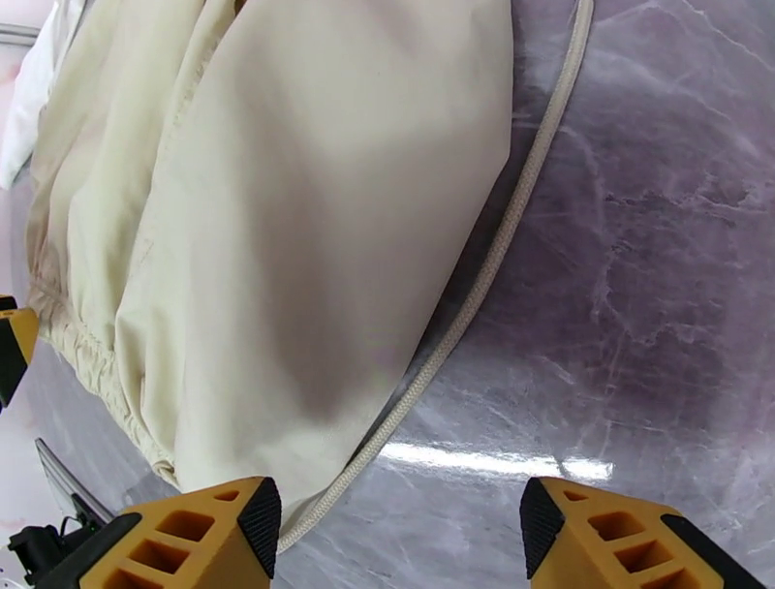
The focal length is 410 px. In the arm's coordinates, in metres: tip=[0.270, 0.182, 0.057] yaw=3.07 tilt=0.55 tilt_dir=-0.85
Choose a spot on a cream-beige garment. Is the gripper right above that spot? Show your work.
Cream-beige garment: pixel (262, 185)
Where the gripper would land: (464, 426)
Error right in the picture ≈ -0.041 m
Error up in the picture ≈ 0.077 m
Picture right, in the arm's axes = (cos(yaw), sin(yaw)) = (cos(3.07), sin(3.07)) = (-0.997, 0.072)
Picture up, in the arm's axes = (-sin(yaw), cos(yaw)) = (-0.072, -0.997)
Move = error right × picture right + error up × picture up = -0.041 × (-0.997, 0.072) + 0.077 × (-0.072, -0.997) = (0.035, -0.080) m
Target = tip + move = (0.270, 0.182) + (0.035, -0.080) = (0.305, 0.102) m
Distance to move = √(0.035² + (-0.080)²) = 0.087 m
Lined up (within 0.02 m)? 0.087 ≥ 0.02, so no
